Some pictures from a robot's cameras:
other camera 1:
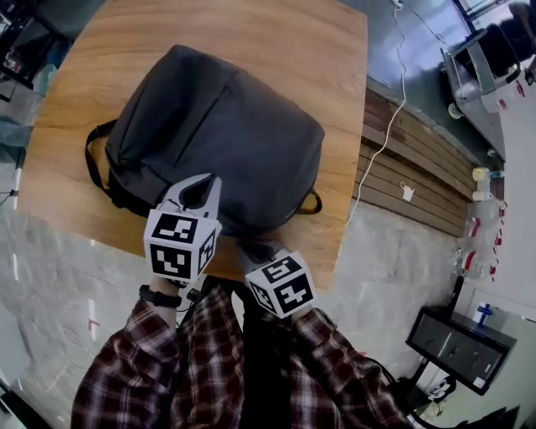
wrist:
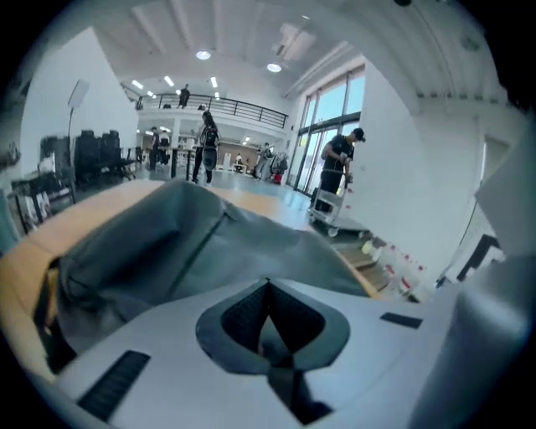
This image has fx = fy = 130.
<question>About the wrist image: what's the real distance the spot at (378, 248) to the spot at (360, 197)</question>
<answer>~111 cm.</answer>
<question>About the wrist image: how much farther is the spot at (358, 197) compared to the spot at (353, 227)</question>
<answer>~44 cm.</answer>
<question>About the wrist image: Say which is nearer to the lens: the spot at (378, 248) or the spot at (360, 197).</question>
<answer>The spot at (378, 248).</answer>
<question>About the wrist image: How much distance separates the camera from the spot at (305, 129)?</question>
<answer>~443 cm.</answer>
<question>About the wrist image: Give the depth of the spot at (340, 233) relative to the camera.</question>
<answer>~192 cm.</answer>
